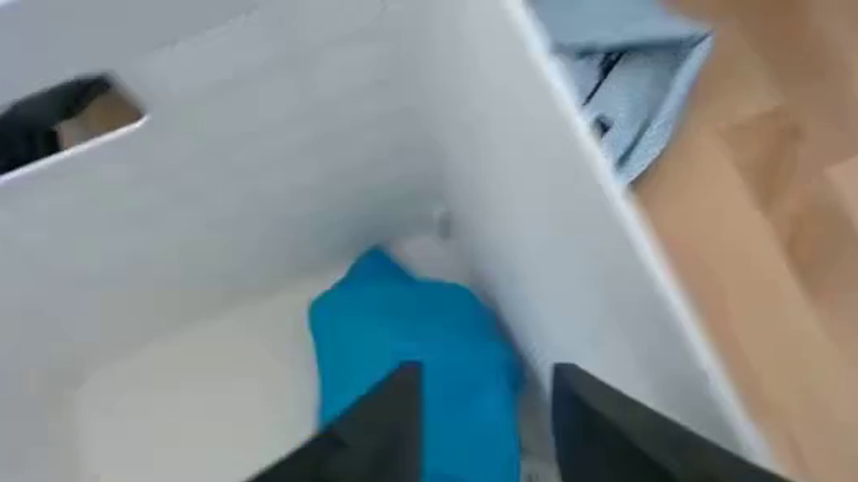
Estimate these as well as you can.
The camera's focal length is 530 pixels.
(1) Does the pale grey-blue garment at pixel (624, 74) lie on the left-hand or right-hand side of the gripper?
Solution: right
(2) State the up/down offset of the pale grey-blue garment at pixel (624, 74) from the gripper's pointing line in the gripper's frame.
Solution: up by 2.7 inches
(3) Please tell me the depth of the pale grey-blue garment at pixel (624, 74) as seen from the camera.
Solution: approximately 12.9 inches
